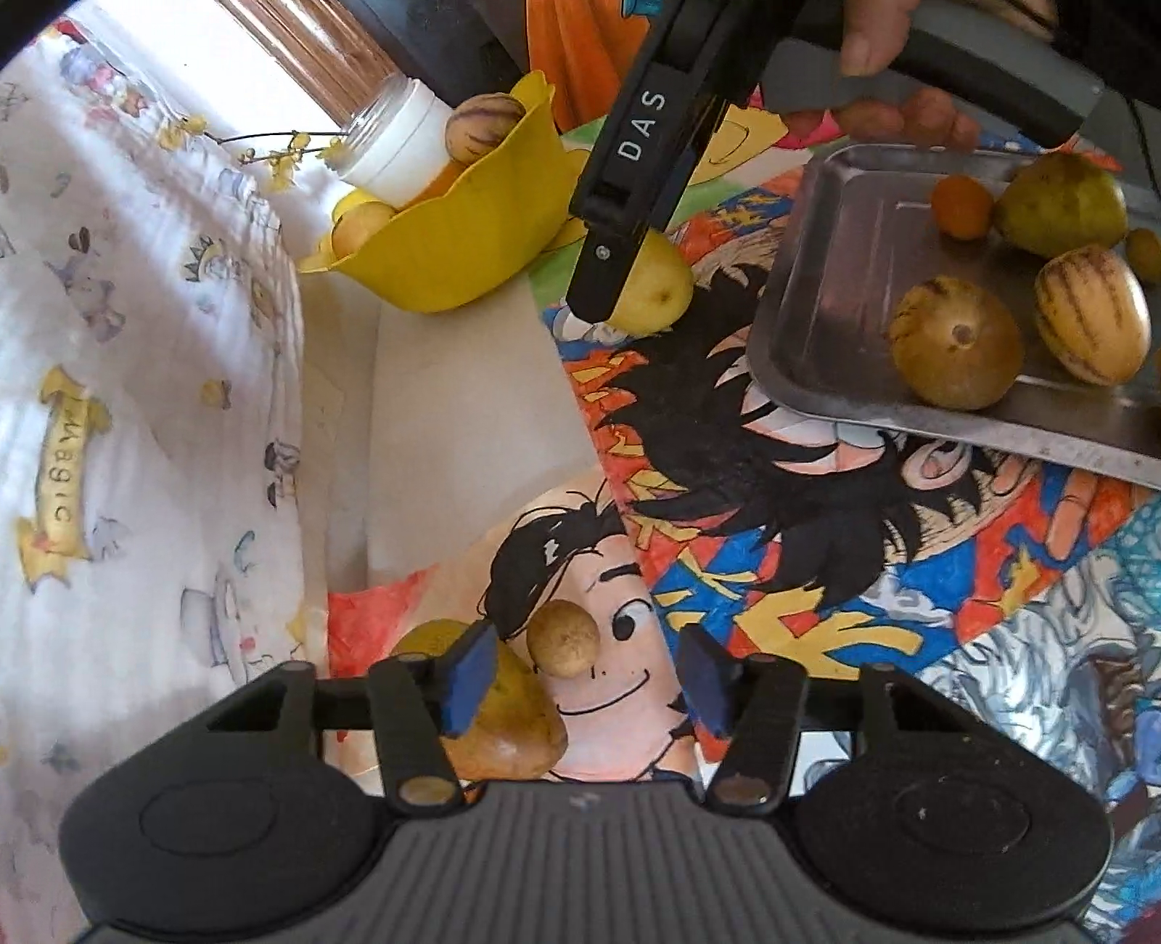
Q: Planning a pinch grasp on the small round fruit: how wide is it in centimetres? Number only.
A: 2.5
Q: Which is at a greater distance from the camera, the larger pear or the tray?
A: tray
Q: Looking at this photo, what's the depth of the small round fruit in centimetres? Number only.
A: 17.9
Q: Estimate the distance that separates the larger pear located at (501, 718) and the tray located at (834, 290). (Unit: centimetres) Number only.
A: 22.4
